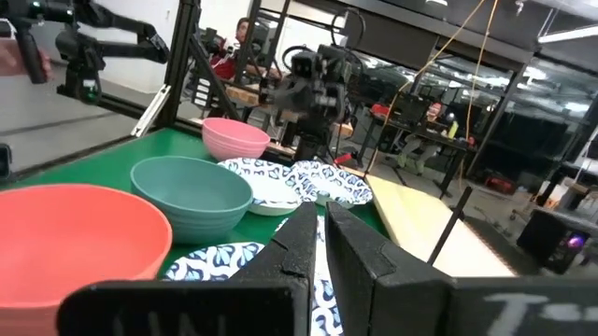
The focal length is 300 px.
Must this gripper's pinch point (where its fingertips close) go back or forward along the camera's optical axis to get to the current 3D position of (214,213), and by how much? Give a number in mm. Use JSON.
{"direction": "forward", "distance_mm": 211}

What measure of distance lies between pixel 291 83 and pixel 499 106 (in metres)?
4.18

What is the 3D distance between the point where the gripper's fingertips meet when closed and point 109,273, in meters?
0.26

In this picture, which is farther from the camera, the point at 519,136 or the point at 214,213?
the point at 519,136

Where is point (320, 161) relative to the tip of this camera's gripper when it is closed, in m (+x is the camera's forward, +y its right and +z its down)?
(0.667, 0.045, -0.040)

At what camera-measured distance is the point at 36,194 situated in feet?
0.88

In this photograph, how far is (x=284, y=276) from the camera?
0.06m

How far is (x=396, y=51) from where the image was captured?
3825mm

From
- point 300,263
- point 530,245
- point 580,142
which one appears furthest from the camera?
point 580,142

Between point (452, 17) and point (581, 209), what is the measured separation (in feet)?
8.59

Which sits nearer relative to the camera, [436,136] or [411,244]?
[411,244]

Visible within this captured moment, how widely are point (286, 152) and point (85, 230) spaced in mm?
531

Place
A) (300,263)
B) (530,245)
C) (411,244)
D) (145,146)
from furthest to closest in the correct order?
(530,245)
(145,146)
(411,244)
(300,263)

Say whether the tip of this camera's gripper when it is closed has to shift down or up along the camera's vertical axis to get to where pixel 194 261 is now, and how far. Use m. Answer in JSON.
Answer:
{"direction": "down", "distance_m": 0.067}

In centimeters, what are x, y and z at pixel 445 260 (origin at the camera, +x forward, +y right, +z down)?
(43.5, 20.9, 13.1)

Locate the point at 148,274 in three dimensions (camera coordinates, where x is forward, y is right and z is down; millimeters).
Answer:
(219, -109, 76)

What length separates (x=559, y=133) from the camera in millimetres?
3832

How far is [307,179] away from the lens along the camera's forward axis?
0.55 m

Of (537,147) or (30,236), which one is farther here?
(537,147)

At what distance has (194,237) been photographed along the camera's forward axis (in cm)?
33.5

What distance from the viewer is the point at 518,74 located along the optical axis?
3.79 m

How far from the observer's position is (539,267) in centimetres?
296.2

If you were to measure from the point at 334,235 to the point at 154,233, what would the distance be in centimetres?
23.7

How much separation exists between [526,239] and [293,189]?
12.097 ft

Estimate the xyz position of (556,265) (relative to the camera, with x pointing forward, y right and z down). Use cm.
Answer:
(297.0, 252.8, 94.3)

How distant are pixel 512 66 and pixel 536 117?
724 millimetres

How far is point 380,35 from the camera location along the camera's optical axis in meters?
3.79
